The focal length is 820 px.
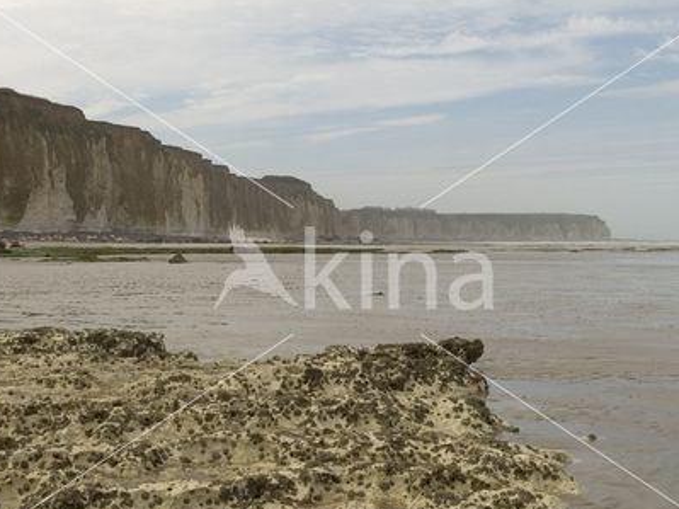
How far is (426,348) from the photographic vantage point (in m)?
11.6

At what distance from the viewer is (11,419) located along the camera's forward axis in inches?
345

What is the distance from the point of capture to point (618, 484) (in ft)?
26.1

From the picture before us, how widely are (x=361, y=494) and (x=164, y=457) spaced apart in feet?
6.61

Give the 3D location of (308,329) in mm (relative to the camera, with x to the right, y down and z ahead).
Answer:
(-762, 1878, 20566)

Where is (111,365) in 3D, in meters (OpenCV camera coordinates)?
(-3.12, 1.52, 11.32)

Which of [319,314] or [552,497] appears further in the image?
[319,314]

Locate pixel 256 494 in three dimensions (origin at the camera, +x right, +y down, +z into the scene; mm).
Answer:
(-723, 2086, 7133)

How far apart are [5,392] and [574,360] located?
10.3 metres

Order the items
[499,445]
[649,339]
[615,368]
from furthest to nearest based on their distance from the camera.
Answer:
[649,339] → [615,368] → [499,445]

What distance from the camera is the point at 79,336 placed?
12755 mm

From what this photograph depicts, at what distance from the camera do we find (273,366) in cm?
1046

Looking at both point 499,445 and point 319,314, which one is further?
point 319,314

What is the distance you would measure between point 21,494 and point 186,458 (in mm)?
1534

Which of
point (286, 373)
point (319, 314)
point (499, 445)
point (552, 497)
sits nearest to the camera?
point (552, 497)

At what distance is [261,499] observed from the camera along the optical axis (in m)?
7.09

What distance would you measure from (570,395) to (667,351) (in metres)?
5.34

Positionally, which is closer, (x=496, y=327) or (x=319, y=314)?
(x=496, y=327)

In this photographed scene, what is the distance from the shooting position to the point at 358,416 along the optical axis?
9.29 metres

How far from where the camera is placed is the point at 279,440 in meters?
8.34

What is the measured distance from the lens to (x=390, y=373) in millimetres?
10429

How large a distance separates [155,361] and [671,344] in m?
11.3

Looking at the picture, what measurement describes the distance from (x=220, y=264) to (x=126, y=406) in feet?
173
